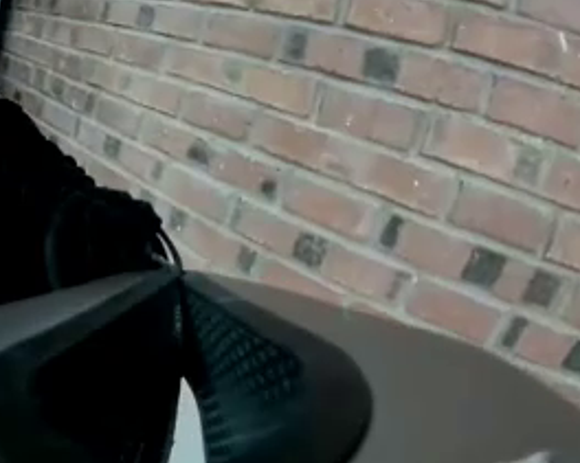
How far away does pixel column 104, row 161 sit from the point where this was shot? 51.1cm
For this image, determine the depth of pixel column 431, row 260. 40.2cm
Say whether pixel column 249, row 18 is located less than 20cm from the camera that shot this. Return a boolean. false
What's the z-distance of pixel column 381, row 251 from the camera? 41.6cm
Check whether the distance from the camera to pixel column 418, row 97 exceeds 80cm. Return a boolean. false
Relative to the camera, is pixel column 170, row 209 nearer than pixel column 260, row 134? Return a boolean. false
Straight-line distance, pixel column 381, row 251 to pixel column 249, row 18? 33.2cm
